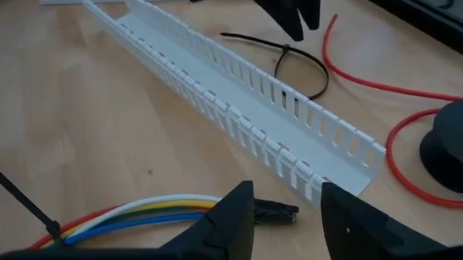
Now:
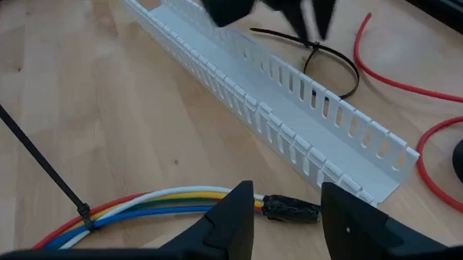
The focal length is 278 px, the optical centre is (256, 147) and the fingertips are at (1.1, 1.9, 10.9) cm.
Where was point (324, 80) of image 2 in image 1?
[293, 81]
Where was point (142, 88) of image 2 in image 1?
[111, 99]
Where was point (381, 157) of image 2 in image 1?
[352, 154]
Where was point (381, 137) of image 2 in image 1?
[349, 135]
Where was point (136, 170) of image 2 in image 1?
[109, 183]
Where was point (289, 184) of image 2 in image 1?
[264, 186]
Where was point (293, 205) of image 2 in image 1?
[269, 207]
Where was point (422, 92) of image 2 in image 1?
[389, 89]
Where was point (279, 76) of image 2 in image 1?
[249, 80]
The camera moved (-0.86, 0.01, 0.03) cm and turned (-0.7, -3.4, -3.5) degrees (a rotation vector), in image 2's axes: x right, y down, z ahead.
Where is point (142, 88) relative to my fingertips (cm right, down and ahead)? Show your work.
Match in image 1: (111, 99)
Lens distortion: small
Corrected for the turn = (111, 99) rotated by (0.7, 3.4, 3.5) degrees = (134, 89)
Disparity in x = 134 − 142 = -8 px, too small to triangulate
Estimated depth ≈ 31.6 cm
Right of the camera ≈ -13.1 cm
Down from the camera ≈ -6.8 cm
Offset = (right, down, depth) − fingertips = (-13.1, -6.8, 31.6) − (1.1, 1.9, 10.9) = (-14.2, -8.7, 20.7) cm
Would closing now pinch that exact spot? no
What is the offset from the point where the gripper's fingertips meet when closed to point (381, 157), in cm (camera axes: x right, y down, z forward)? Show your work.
Match in image 1: (352, 154)
Lens distortion: small
Corrected for the turn = (352, 154) rotated by (0.7, 3.4, 3.5) degrees = (370, 157)
Disparity in x = 370 − 381 = -11 px
Pixels from centre = 370 − 256 = 114 px
Depth = (focal length × move right − pixels from centre × move ahead) ÷ disparity = (278 × (-0.86) − 114 × 0.03) ÷ (-11) = (-239.08 − 3.42) ÷ (-11) = -242.5 ÷ (-11) = 22.0 cm
Right of the camera = (x − centre x) × depth ÷ focal length = (381 − 256) × 22.0 ÷ 278 = 9.9 cm
Down from the camera = (y − centre y) × depth ÷ focal length = (157 − 147) × 22.0 ÷ 278 = 0.8 cm
Offset = (right, down, depth) − fingertips = (9.9, 0.8, 22.0) − (1.1, 1.9, 10.9) = (8.8, -1.1, 11.1) cm
Would closing now pinch that exact spot? no
